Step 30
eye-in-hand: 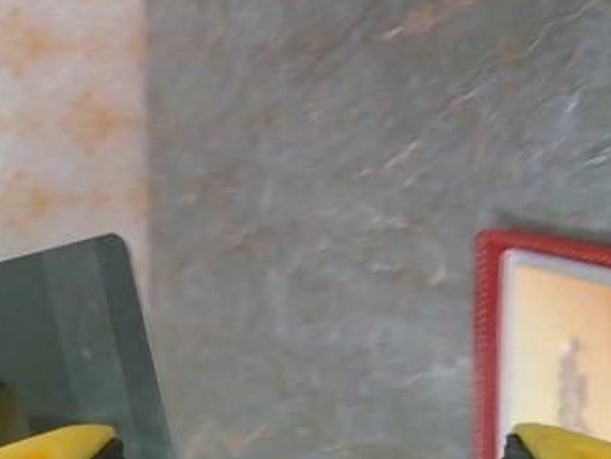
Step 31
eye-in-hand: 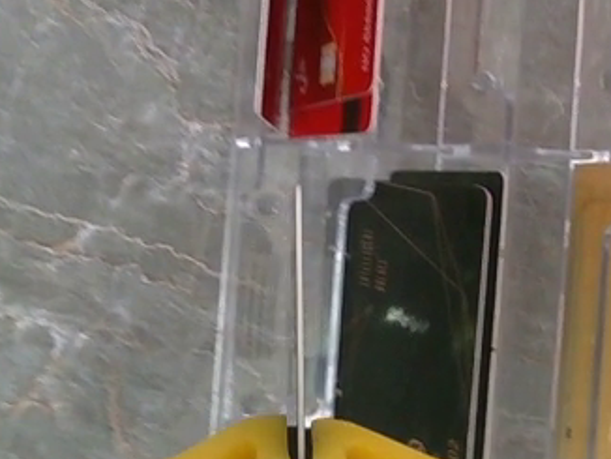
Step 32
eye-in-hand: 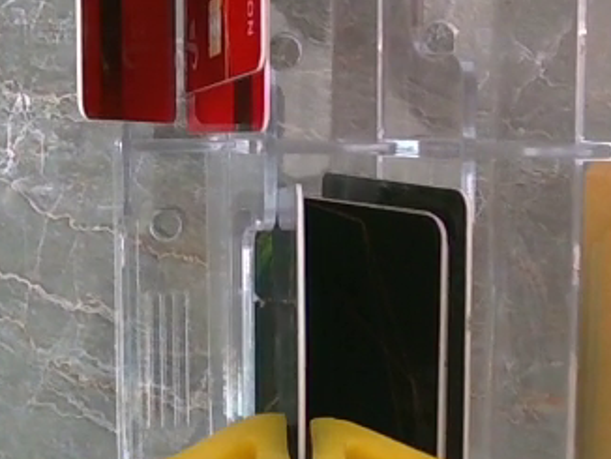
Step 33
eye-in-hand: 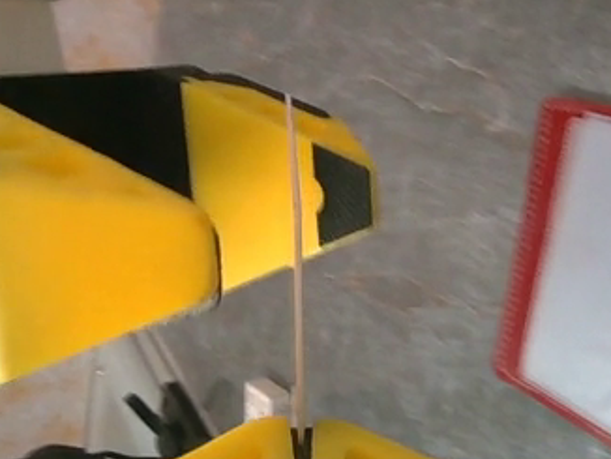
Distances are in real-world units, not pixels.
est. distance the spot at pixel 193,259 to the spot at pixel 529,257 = 17.5 cm
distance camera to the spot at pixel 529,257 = 26.0 cm
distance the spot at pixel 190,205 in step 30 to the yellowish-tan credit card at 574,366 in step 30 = 36.6 cm
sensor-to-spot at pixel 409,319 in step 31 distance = 17.9 cm
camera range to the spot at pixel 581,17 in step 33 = 24.1 cm
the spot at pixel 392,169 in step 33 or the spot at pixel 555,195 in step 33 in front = the spot at pixel 555,195 in step 33
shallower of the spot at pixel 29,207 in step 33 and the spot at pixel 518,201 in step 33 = the spot at pixel 29,207 in step 33
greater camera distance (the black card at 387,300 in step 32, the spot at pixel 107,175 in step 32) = the spot at pixel 107,175 in step 32
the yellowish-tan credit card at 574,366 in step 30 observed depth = 22.1 cm
